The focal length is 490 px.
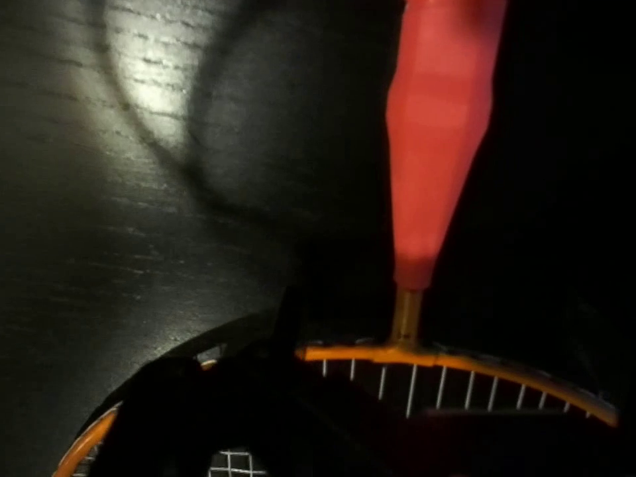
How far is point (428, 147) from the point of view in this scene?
0.402 ft

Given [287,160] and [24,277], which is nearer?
[287,160]

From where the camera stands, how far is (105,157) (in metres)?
0.159

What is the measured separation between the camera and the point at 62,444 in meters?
0.210

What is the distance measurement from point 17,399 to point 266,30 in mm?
174

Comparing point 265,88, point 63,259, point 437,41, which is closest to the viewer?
point 437,41

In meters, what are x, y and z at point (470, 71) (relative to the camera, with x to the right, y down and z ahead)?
(0.036, -0.039, 0.112)

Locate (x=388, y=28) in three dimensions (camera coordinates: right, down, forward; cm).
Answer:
(2.0, -5.8, 13.5)

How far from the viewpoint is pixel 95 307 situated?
7.15 inches

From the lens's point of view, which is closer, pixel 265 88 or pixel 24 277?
pixel 265 88

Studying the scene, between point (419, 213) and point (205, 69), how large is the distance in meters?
0.075

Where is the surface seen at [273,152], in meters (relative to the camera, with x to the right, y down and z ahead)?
(-0.013, -0.027, 0.152)

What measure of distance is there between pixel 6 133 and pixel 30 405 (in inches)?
4.34

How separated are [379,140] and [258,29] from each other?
0.047m

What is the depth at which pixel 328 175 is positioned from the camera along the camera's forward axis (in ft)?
0.504

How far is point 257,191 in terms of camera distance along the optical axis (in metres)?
0.158

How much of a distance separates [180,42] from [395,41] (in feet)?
0.201

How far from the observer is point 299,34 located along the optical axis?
0.138 m

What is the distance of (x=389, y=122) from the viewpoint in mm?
130

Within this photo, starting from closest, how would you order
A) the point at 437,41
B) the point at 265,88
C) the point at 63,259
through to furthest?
the point at 437,41
the point at 265,88
the point at 63,259

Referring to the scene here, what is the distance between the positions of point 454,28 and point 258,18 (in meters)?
0.057

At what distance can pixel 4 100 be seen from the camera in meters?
0.154

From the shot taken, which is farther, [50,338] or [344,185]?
[50,338]
